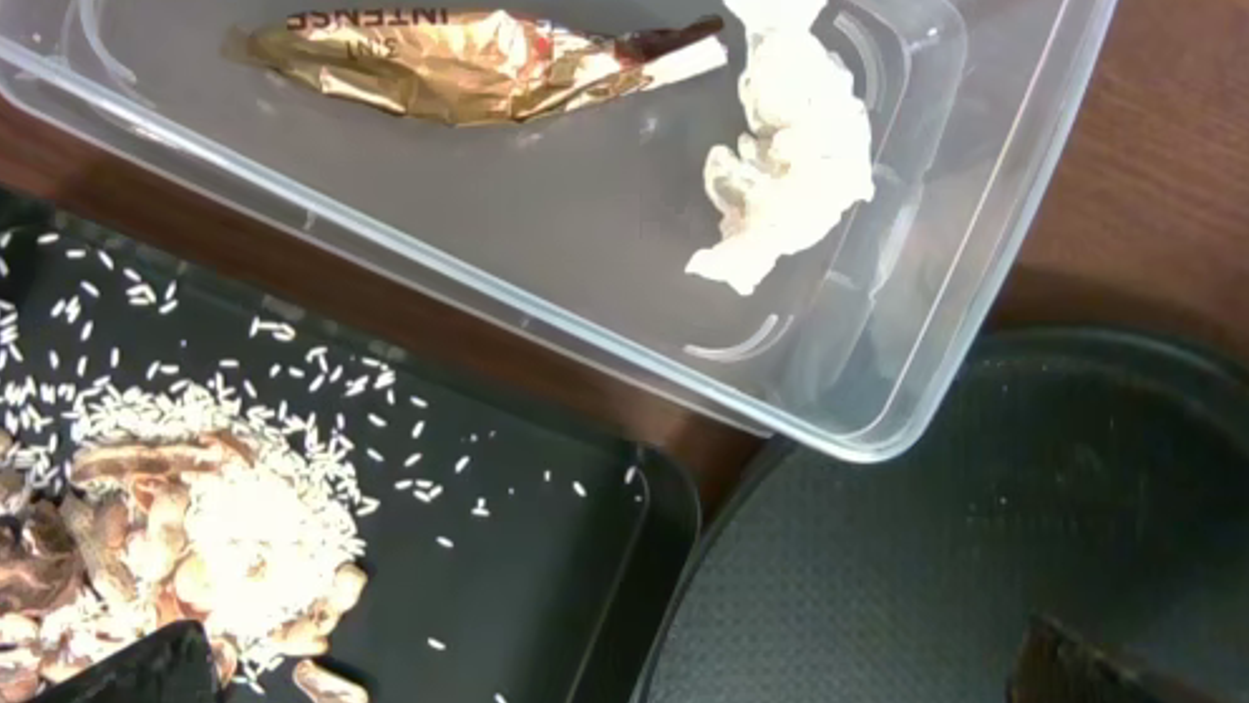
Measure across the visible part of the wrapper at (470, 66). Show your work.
Real span ≈ 15.7 cm
Opposite edges: (250, 61), (698, 73)
Span in the image = √((698 - 250)² + (73 - 61)²) = 448 px
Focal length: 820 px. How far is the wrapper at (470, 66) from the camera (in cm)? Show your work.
Depth = focal length · real span / span in the image = 820 · 15.7 / 448 = 28.7 cm
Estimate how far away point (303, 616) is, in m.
0.294
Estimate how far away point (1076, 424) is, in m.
0.345
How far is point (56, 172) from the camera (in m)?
0.286
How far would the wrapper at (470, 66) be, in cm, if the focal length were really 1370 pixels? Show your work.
Depth = focal length · real span / span in the image = 1370 · 15.7 / 448 = 48.0 cm
